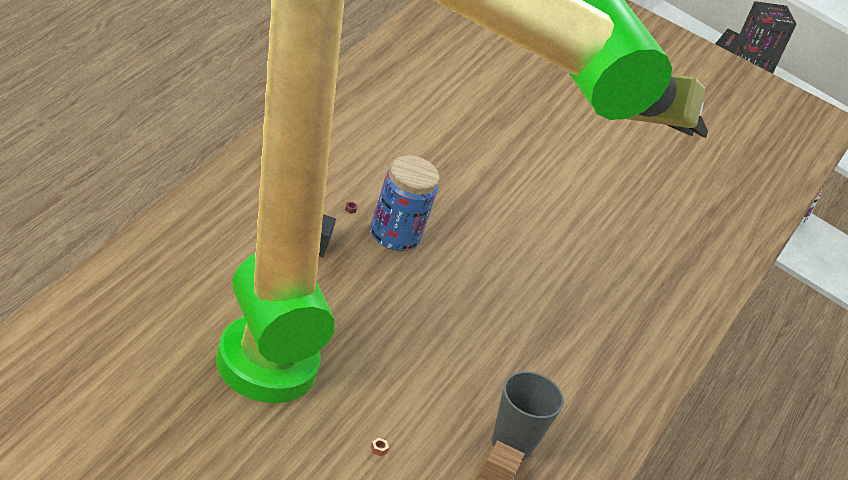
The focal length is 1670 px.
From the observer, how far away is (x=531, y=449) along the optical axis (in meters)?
2.134

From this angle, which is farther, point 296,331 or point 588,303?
point 588,303

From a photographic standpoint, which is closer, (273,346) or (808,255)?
(273,346)

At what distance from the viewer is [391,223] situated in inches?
92.72

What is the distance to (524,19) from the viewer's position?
1.782m

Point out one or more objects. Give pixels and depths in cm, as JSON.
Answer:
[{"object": "cube", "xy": [502, 463], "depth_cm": 208.0}, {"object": "jar", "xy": [405, 203], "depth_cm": 232.7}]

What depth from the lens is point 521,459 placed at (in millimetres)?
2093

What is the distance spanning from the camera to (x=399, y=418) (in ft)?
7.042

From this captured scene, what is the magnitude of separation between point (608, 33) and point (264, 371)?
62.0 centimetres

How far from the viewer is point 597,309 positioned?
240.7cm

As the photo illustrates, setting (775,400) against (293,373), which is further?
(775,400)

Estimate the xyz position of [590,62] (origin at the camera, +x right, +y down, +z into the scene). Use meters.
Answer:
(0.183, -0.196, 1.841)

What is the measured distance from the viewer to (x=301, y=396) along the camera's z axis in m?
2.132

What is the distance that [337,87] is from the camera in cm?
265.1

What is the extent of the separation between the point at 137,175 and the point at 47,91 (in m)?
0.320

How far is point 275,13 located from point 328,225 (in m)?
0.619

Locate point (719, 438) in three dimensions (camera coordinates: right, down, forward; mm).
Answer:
(599, 402, 3385)

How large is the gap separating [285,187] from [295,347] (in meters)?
0.255
